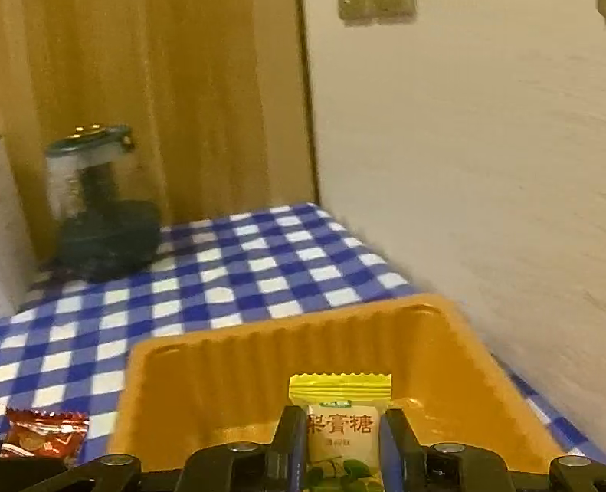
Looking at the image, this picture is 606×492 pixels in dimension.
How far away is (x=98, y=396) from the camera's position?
0.43 metres

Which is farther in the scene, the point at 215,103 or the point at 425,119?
the point at 215,103

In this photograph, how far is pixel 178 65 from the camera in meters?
0.70

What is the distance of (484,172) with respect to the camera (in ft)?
1.30

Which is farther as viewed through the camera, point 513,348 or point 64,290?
point 64,290

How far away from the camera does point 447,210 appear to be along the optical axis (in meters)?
0.46

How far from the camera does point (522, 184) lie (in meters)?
0.35

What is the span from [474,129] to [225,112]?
0.41m

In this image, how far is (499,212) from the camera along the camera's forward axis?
0.39 metres

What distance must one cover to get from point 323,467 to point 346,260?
1.579 feet

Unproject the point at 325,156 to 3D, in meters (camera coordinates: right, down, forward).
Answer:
(0.029, -0.118, 0.751)

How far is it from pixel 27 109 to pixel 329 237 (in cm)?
41.6

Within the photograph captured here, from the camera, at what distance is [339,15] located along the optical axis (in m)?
0.59

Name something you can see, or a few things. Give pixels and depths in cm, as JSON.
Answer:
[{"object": "yellow sweet", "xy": [341, 430], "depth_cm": 13.6}]

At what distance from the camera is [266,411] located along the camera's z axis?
377 mm

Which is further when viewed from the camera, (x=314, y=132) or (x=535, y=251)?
(x=314, y=132)

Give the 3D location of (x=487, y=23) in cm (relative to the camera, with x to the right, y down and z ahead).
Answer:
(12.1, -15.1, 35.0)

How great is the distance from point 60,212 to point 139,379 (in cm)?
35.8
